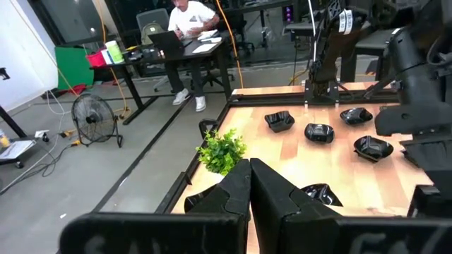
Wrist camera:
Assuming the axes x right, y up, z backward, what is the location of the plant in cm relative to the camera?
(-1.4, -5.9, -54.7)
